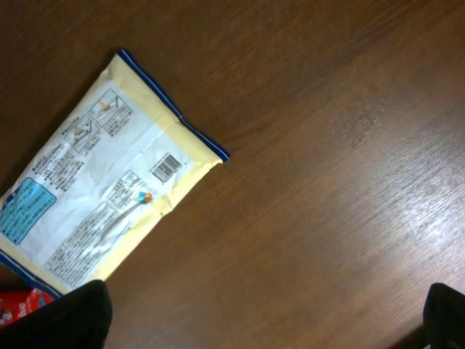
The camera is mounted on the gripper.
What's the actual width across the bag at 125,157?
It measures about 12.4 cm.
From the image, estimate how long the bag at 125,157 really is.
Probably 22.1 cm.
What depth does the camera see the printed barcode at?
I'd estimate 30.3 cm.
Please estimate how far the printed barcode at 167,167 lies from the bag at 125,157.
They're about 3.9 cm apart.
